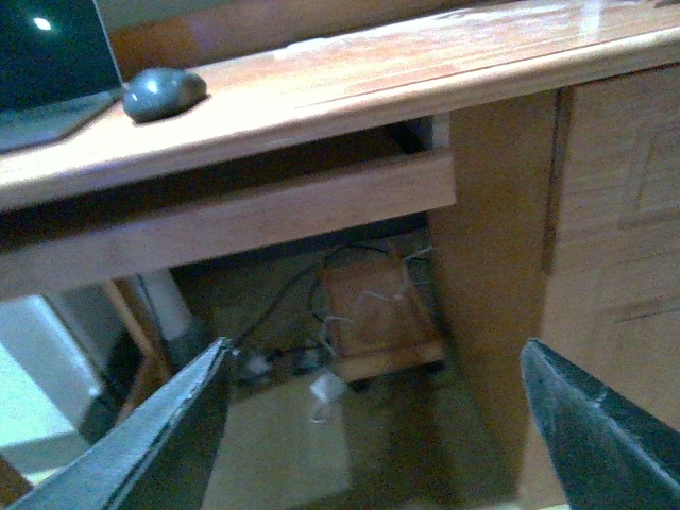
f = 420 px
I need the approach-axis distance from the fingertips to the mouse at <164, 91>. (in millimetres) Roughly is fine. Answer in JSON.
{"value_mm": 318}
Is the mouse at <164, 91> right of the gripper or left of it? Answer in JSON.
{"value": "left"}
